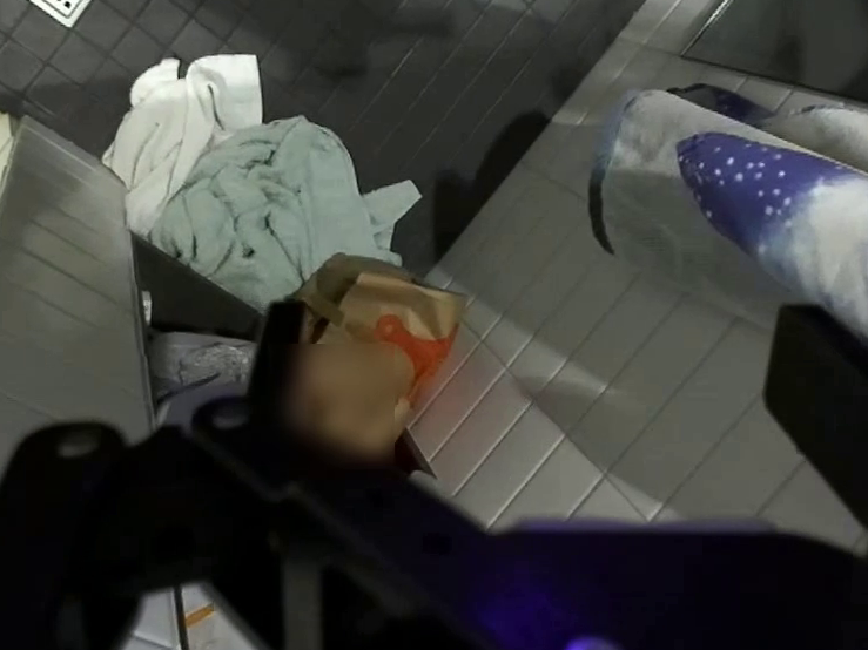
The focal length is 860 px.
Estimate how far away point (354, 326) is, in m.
1.00
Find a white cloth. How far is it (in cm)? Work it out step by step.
Location: (192, 108)
Edges: (134, 82), (203, 153)
Size in pixels = sqrt((203 - 134)^2 + (153 - 82)^2) = 99 px
True size ≈ 12.3 cm
Depth = focal length * true size / size in pixels = 860 * 12.3 / 99 = 106.8 cm
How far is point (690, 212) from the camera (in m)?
0.79
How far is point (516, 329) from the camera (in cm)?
109.2
